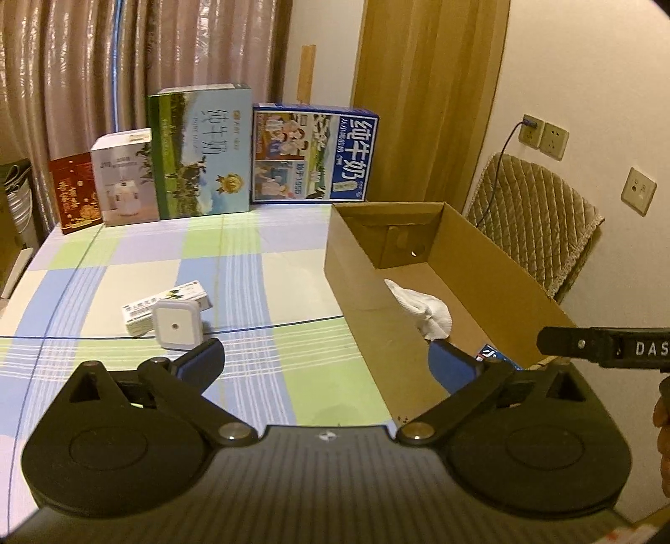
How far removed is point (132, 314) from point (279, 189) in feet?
1.446

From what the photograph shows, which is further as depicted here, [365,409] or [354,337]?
[354,337]

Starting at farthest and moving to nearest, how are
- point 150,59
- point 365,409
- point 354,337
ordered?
point 150,59, point 354,337, point 365,409

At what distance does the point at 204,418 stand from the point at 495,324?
462 millimetres

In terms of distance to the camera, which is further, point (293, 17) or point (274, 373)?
point (293, 17)

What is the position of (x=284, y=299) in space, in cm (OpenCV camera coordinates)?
(-6.5, 5.2, 47.0)

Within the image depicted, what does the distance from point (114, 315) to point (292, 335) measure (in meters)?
0.274

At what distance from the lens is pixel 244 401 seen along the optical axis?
323mm

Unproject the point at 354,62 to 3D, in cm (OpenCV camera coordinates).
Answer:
(6.8, -50.1, 65.8)

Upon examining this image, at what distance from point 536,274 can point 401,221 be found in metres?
0.494

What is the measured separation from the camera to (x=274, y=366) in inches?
14.56

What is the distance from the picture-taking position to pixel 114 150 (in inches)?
18.75

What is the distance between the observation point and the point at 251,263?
1.740 ft

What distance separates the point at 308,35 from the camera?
0.934 m

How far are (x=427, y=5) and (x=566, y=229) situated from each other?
68.8cm

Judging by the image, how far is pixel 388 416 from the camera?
0.325m

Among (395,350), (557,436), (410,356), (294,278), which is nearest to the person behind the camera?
(557,436)

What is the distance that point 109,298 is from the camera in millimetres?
410

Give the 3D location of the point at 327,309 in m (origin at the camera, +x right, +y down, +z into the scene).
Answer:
(0.001, 0.066, 0.463)

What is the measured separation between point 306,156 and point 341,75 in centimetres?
29.2

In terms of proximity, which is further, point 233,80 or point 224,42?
point 233,80

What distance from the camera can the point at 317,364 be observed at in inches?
14.95

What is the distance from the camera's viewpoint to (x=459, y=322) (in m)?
0.463
